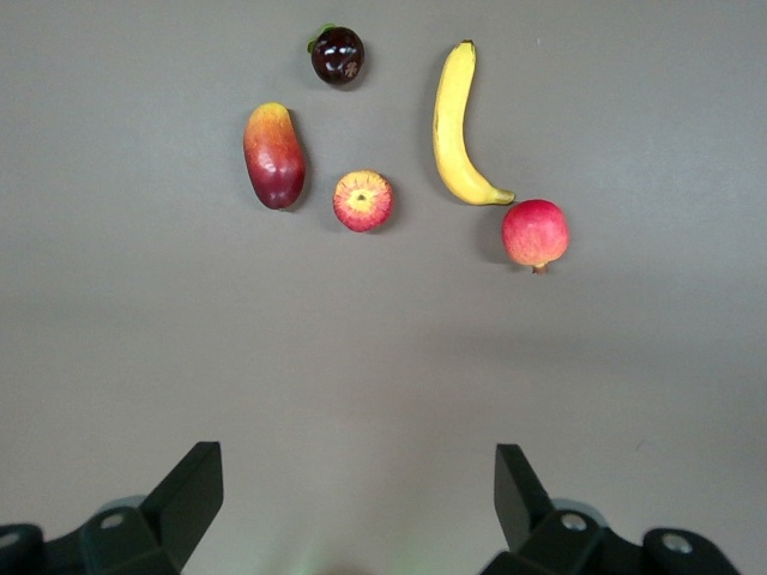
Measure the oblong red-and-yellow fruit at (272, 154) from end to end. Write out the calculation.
Actual span ≈ 11.4 cm
Opposite edges: (257, 108), (289, 205)
Span in the image = √((289 − 257)² + (205 − 108)²) = 102 px
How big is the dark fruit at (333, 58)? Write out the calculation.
Actual span ≈ 6.0 cm
Opposite edges: (318, 74), (357, 35)
Span in the image = √((357 − 318)² + (74 − 35)²) = 55 px
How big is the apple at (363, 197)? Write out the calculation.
Actual span ≈ 6.8 cm
Opposite edges: (363, 170), (363, 231)
Span in the image = 231 − 170 = 61 px
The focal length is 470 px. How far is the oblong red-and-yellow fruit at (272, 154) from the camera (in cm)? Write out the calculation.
Depth = focal length × actual span / span in the image = 470 × 11.4 / 102 = 52.5 cm
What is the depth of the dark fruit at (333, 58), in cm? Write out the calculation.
Depth = focal length × actual span / span in the image = 470 × 6.0 / 55 = 51.3 cm
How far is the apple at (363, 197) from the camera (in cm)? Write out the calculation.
Depth = focal length × actual span / span in the image = 470 × 6.8 / 61 = 52.4 cm
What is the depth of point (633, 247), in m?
0.584
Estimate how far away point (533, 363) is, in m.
0.617
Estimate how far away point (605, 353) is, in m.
0.611
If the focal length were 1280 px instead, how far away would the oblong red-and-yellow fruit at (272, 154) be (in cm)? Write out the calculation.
Depth = focal length × actual span / span in the image = 1280 × 11.4 / 102 = 143.1 cm
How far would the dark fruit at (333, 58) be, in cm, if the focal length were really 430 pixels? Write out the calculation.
Depth = focal length × actual span / span in the image = 430 × 6.0 / 55 = 46.9 cm
